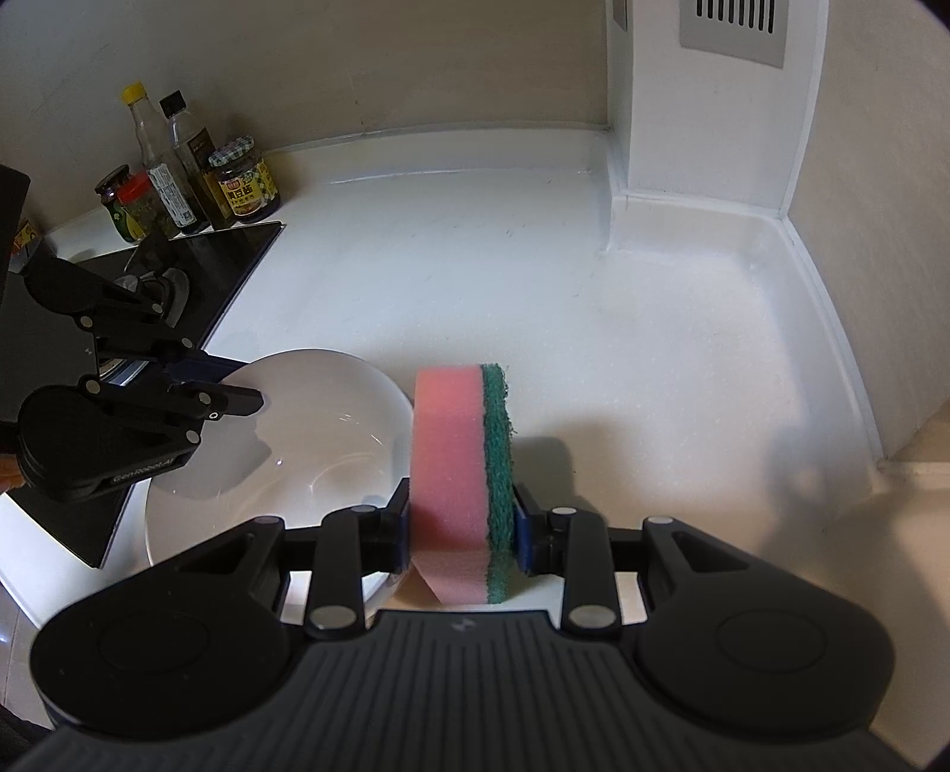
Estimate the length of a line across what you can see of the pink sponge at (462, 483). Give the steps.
True size ~ 2.9 cm
Opposite edges: (411, 485), (513, 483)
Size in pixels = sqrt((513 - 411)**2 + (485 - 483)**2) = 102 px
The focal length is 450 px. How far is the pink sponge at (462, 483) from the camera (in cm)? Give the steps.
Distance from the camera = focal length * true size / size in pixels = 450 * 2.9 / 102 = 12.8 cm
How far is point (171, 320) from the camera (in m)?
0.39
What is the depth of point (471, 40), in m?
0.35
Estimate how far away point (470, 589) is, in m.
0.15
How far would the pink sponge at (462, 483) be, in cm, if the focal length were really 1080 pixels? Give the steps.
Distance from the camera = focal length * true size / size in pixels = 1080 * 2.9 / 102 = 30.7 cm
